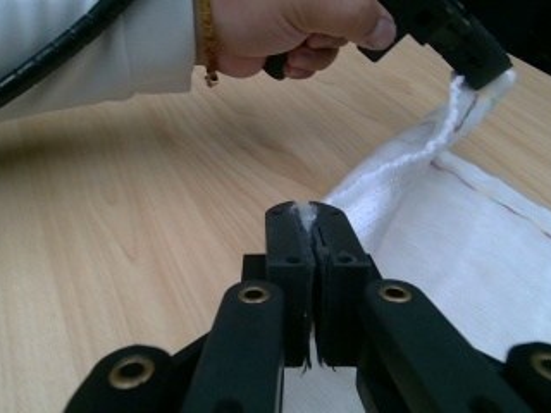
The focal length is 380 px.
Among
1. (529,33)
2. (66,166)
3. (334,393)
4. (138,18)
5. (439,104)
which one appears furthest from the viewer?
(529,33)

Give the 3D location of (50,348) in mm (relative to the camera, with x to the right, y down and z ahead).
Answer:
(-110, 69, 180)

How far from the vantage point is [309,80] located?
370 mm

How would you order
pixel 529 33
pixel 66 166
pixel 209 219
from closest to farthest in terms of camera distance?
pixel 209 219 → pixel 66 166 → pixel 529 33

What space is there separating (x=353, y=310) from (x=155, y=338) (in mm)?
143

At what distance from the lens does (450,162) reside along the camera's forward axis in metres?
0.30

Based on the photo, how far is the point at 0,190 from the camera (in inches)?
9.58

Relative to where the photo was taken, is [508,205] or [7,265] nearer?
[7,265]

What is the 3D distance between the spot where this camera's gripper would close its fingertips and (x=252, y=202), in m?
0.15

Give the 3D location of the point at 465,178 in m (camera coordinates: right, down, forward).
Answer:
(0.148, -0.022, 0.291)

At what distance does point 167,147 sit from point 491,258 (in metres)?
0.24

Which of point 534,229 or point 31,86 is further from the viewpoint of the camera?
point 534,229

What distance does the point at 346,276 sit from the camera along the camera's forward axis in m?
0.07

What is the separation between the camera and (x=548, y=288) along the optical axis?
0.23 meters

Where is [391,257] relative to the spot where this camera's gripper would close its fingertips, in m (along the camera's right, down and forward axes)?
(0.065, 0.025, 0.122)

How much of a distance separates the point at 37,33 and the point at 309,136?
0.637ft

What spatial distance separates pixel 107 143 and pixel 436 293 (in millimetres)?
251

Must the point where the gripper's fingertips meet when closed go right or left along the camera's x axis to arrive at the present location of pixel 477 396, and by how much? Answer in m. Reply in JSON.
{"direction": "right", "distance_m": 0.018}

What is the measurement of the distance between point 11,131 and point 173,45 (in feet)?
0.53

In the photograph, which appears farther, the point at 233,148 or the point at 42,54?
the point at 233,148

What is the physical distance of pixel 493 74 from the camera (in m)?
0.22

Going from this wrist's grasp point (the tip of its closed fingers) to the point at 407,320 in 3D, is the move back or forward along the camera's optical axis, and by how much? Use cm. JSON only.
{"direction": "back", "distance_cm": 5.0}

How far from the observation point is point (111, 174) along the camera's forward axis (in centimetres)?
26.1

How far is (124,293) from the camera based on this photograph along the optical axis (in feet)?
0.67

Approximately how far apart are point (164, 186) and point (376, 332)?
218mm

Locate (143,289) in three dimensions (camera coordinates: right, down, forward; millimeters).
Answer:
(-73, 46, 205)

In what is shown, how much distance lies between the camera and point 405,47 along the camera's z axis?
437mm
